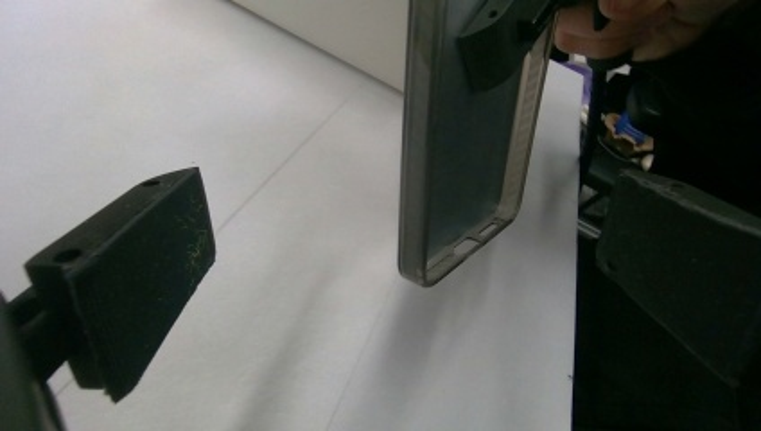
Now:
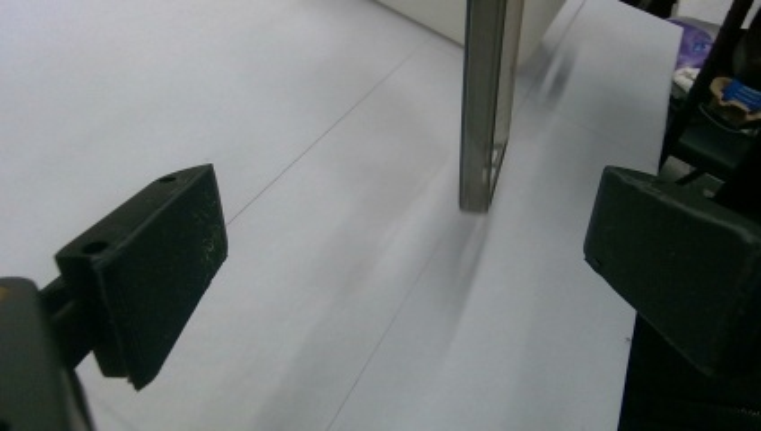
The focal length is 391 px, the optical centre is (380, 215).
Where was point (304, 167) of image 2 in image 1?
[244, 222]
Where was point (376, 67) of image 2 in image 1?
[314, 112]
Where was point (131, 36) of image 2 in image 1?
[33, 76]
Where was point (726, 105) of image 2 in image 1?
[617, 137]
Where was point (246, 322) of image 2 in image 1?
[187, 407]
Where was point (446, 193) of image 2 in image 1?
[392, 241]
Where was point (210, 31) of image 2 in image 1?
[132, 72]
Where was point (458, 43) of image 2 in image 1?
[394, 88]
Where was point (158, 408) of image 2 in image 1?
out of view
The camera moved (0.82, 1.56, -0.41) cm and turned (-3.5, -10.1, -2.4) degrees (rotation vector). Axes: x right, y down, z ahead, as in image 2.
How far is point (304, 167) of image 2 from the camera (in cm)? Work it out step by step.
Same point in image 1: (244, 222)
Lens distortion: small
With the camera's turn undone = (244, 222) rotated by (3.5, 10.1, 2.4) degrees = (318, 194)
Disparity in y = 194 − 167 = 27 px
Pixels from centre = 194 − 215 = -21 px
Depth = (focal length × move down − pixels from centre × move ahead) ÷ disparity = (391 × 1.56 − (-21) × (-0.41)) ÷ 27 = (609.96 − 8.61) ÷ 27 = 601.35 ÷ 27 = 22.3 cm
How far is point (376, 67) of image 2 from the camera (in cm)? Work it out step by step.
Same point in image 1: (314, 112)
Lens distortion: small
With the camera's turn undone = (314, 112) rotated by (3.5, 10.1, 2.4) degrees = (388, 86)
Disparity in y = 86 − 67 = 19 px
Pixels from centre = 86 − 215 = -129 px
Depth = (focal length × move down − pixels from centre × move ahead) ÷ disparity = (391 × 1.56 − (-129) × (-0.41)) ÷ 19 = (609.96 − 52.89) ÷ 19 = 557.07 ÷ 19 = 29.3 cm
